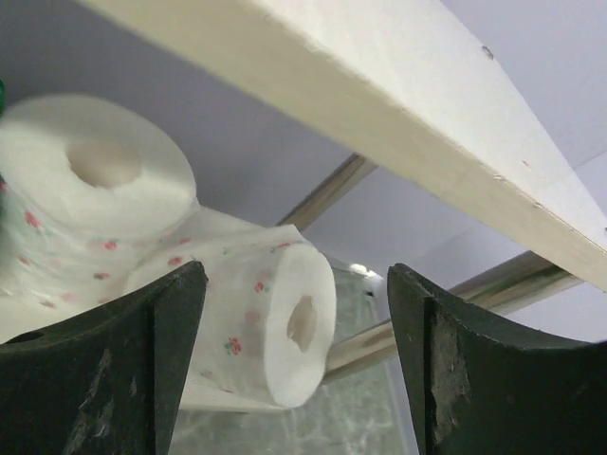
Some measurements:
Operator: State the distance between the gripper fingertips and the top board located at (379, 114).
Robot: About 8.3cm.
